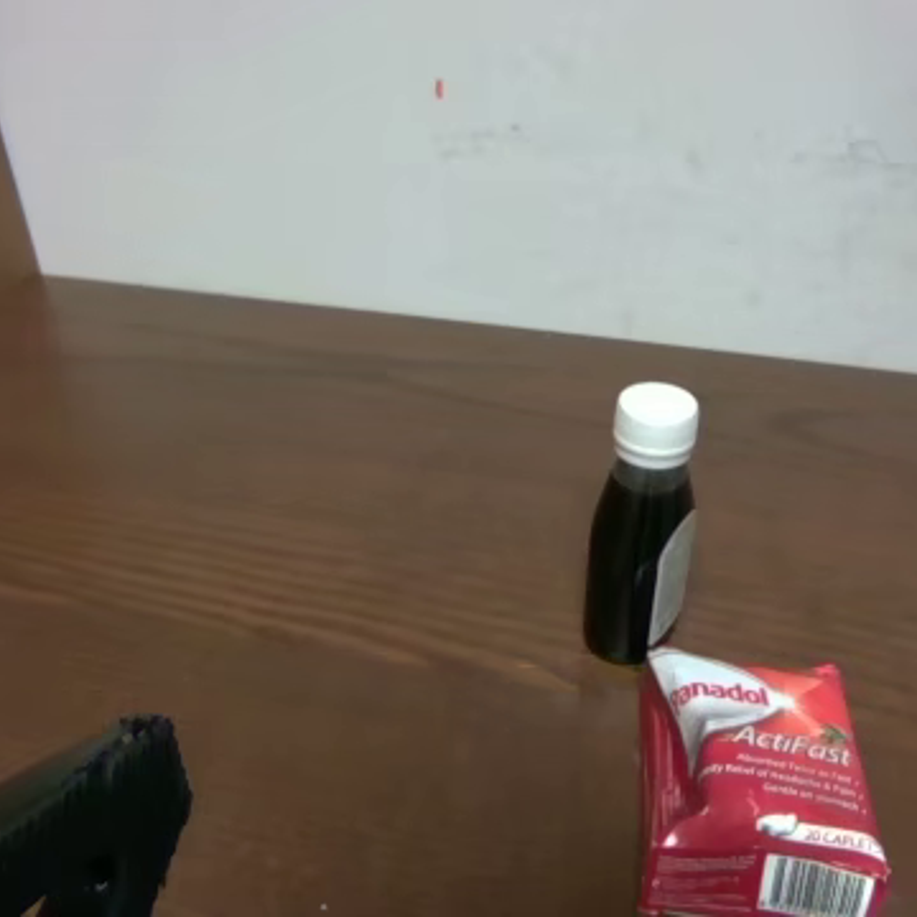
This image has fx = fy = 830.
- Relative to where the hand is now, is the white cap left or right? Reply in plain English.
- Relative to the end effector, the white cap falls on the right.
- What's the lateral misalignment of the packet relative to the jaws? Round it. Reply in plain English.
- The lateral move that lines the hand up with the packet is 6 centimetres to the right.
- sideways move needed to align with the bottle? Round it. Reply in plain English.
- Taken left-right from the claw, the bottle is located 3 centimetres to the right.
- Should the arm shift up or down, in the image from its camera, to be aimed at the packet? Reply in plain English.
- In the wrist camera image, pointing straight at the packet requires the gripper to move down.
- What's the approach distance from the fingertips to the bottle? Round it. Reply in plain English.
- The forward offset of the bottle from the gripper's fingertips along the gripper's axis is 20 centimetres.
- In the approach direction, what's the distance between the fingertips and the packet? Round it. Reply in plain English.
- Measured along the approach axis, the fingertips are short of the packet by 10 centimetres.
